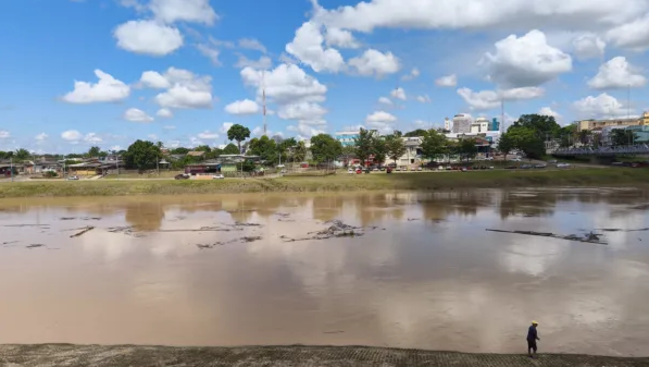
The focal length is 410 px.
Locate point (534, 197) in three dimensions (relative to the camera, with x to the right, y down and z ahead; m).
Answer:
(25.73, 1.75, 50.73)

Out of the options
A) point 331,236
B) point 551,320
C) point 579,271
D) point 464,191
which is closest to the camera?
point 551,320

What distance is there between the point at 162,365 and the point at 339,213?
98.3ft

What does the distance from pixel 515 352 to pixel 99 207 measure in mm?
48206

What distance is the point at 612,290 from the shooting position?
16991 millimetres

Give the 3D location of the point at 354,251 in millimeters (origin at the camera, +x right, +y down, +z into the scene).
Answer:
(1795, 3989, 24429)

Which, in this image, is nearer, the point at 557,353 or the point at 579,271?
the point at 557,353

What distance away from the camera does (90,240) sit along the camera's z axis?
2915 centimetres

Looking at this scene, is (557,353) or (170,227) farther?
(170,227)

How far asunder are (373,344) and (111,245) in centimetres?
2131

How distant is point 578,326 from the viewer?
13775mm

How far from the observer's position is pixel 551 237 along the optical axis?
27213 mm

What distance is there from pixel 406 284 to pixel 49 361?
510 inches

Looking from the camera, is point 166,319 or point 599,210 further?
point 599,210

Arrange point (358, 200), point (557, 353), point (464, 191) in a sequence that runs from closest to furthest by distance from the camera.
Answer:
point (557, 353), point (358, 200), point (464, 191)

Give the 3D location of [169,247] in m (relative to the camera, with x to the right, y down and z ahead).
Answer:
(-9.90, 4.09, 26.29)

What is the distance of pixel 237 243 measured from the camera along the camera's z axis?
27.4 metres

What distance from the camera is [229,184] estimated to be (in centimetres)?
6332

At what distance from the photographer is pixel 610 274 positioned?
19.0 meters

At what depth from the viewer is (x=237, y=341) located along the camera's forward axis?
1313 cm

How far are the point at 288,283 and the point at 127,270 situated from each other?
8936 mm

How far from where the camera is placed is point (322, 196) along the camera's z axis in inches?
2192

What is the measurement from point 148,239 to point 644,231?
3495 centimetres
